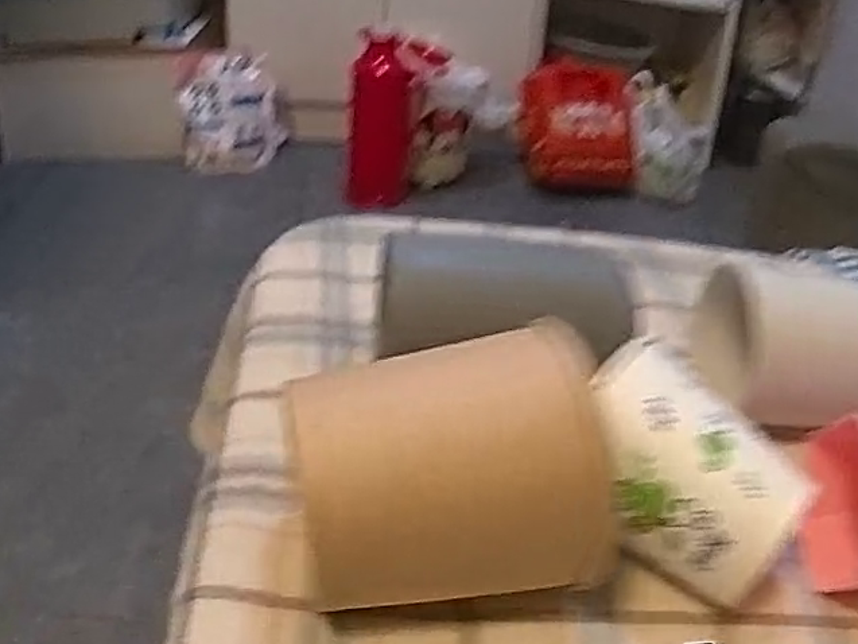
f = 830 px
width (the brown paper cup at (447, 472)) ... 0.086 meters.
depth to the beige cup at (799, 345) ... 0.296 meters.
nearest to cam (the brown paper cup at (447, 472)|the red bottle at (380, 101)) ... The brown paper cup.
